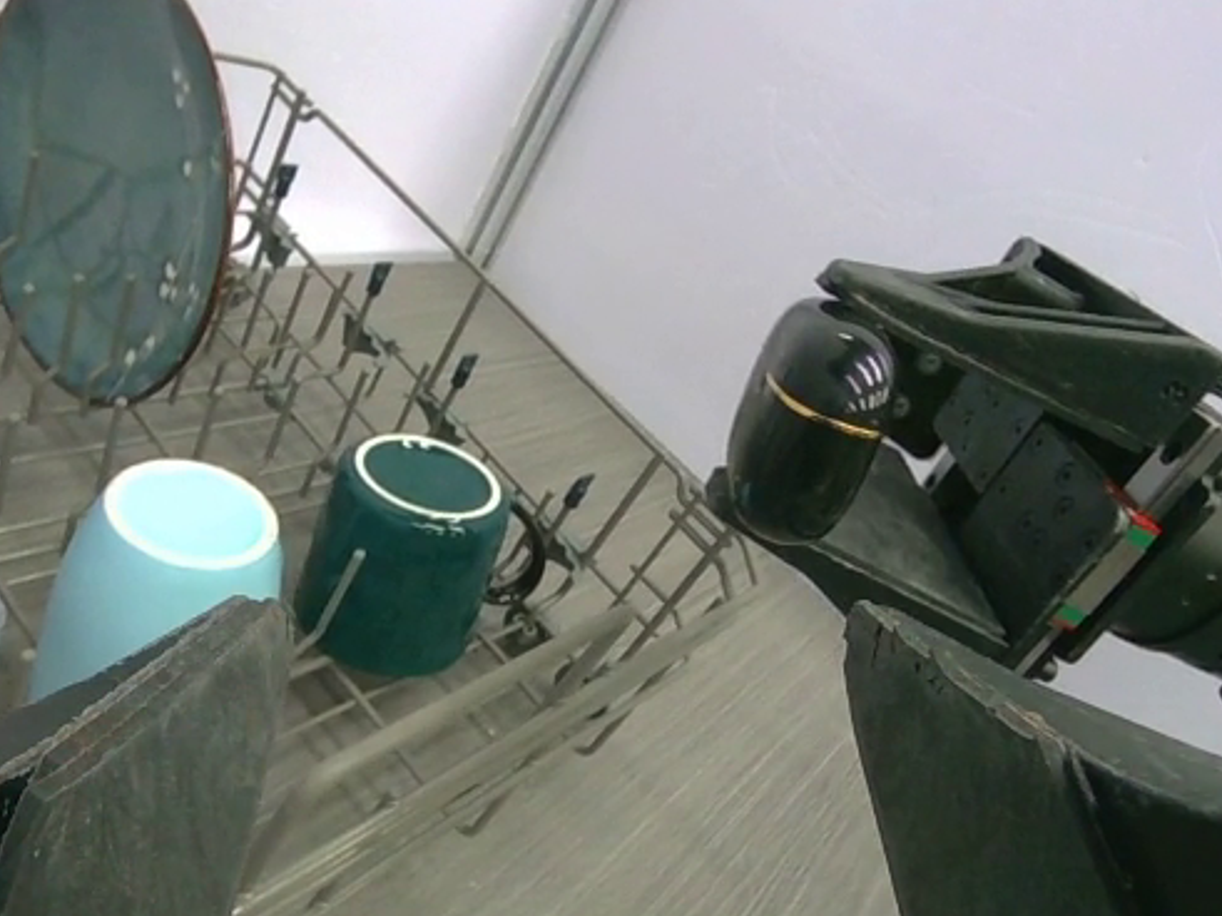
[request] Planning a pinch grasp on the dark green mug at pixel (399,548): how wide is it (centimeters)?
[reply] 8.1 cm
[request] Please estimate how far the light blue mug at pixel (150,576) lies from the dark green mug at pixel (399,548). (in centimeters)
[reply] 12.2 cm
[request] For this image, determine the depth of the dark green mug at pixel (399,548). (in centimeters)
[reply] 41.6 cm
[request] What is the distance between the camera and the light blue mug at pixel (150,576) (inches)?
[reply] 12.2 in
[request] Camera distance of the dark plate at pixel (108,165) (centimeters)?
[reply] 45.0 cm
